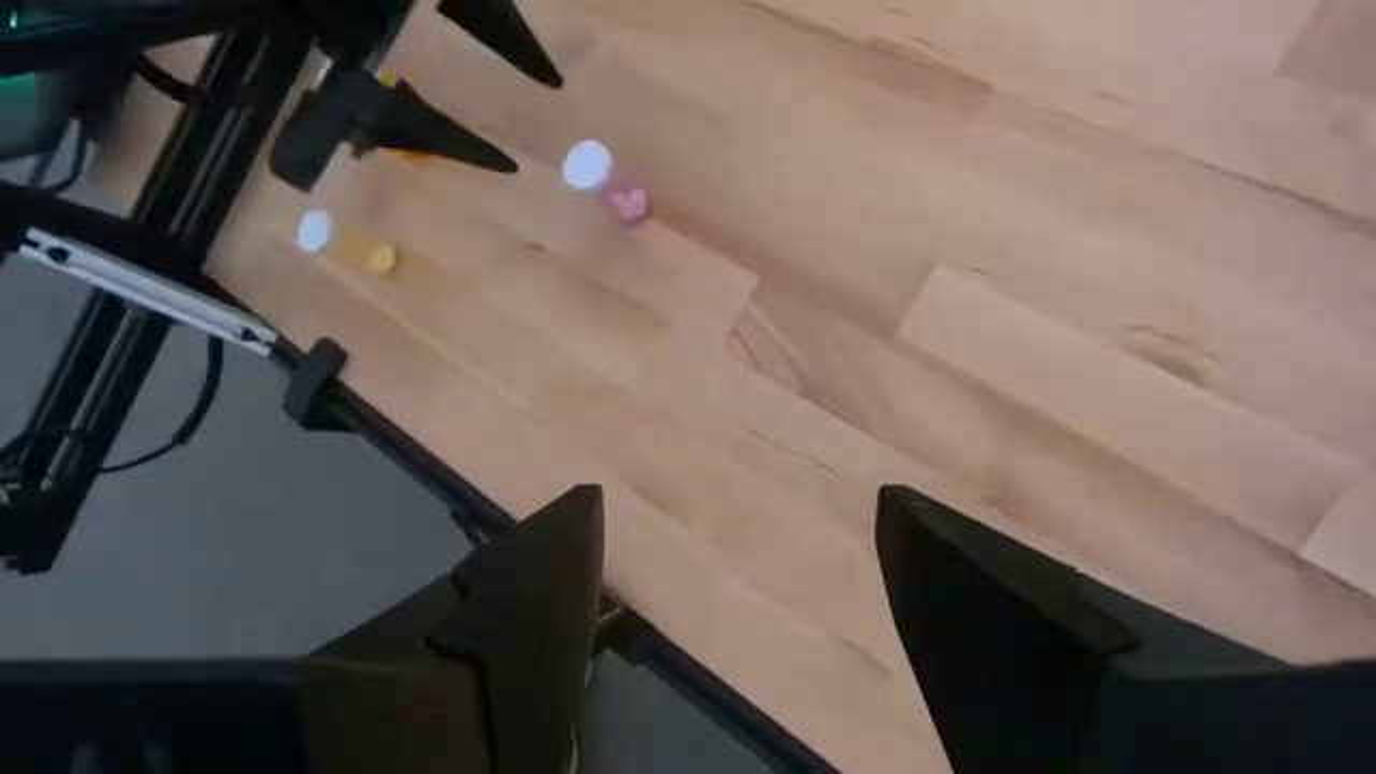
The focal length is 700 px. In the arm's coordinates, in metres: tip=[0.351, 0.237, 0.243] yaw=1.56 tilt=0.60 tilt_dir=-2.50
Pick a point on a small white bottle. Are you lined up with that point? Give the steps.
Small white bottle: at (594, 175)
Where the gripper would land if it went straight down: (899, 481)
Error right in the image ~ -0.139 m
Error up in the image ~ 0.156 m
Image right, in the arm's axes = (cos(yaw), sin(yaw)) = (cos(1.56), sin(1.56)) = (0.011, 1.000)
Image up, in the arm's axes = (-sin(yaw), cos(yaw)) = (-1.000, 0.011)
Move = error right * image right + error up * image up = -0.139 * (0.011, 1.000) + 0.156 * (-1.000, 0.011) = (-0.158, -0.137) m
Goal = tip + move = (0.351, 0.237) + (-0.158, -0.137) = (0.193, 0.100) m
Distance to move = sqrt((-0.158)**2 + (-0.137)**2) = 0.209 m
Lined up (within 0.02 m)? 0.209 >= 0.02, so no
